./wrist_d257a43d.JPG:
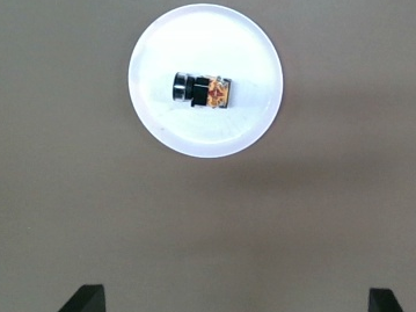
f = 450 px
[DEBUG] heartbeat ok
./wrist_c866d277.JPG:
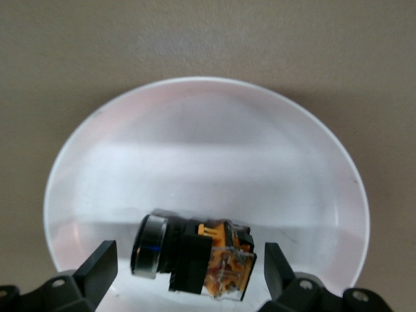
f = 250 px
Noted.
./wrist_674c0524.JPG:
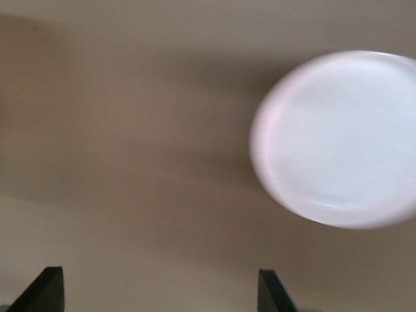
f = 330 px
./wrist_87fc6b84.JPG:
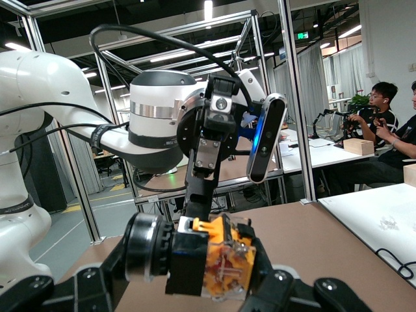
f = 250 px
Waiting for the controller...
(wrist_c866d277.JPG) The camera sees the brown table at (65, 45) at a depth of 5.4 inches.
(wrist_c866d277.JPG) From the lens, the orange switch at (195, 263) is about 5.3 inches away.
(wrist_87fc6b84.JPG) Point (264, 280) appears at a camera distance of 4.3 inches.
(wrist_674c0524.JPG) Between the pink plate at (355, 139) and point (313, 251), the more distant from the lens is point (313, 251).
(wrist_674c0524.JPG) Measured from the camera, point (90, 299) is 20.5 inches away.
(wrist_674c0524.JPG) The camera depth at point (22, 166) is 17.7 inches.
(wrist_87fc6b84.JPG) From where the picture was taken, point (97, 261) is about 44.1 inches away.
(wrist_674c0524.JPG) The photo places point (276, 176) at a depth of 15.1 inches.
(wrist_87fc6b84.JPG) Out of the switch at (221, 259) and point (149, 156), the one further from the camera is point (149, 156).
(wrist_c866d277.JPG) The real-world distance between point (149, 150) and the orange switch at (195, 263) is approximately 2.7 inches.
